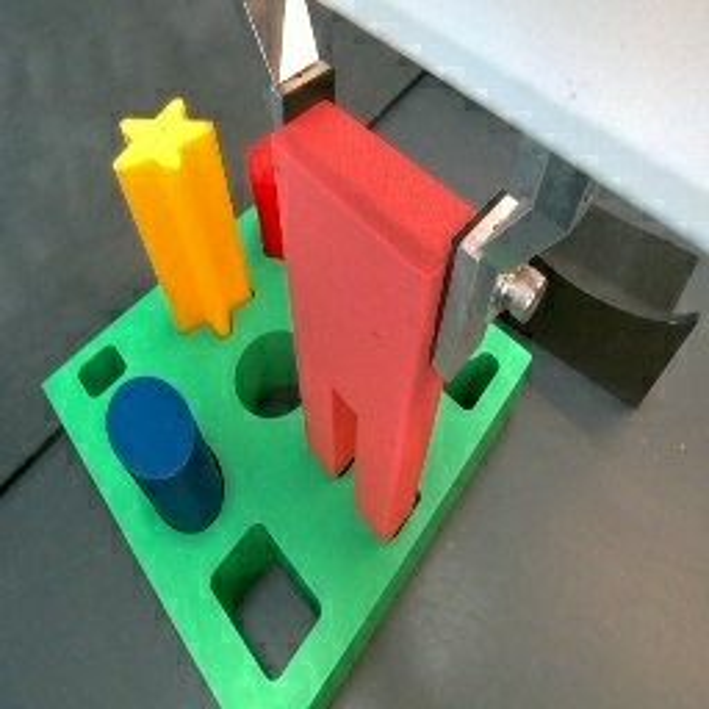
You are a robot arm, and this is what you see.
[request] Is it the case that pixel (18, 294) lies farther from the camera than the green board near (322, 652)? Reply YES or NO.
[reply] YES
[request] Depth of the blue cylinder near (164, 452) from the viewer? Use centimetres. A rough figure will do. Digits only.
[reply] 20
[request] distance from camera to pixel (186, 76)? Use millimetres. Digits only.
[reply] 375
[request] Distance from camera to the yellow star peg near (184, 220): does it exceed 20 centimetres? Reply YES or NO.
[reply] YES
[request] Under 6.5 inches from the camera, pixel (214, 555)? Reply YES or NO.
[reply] NO
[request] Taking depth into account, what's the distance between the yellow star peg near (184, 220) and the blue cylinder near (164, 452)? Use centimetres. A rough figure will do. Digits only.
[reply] 10
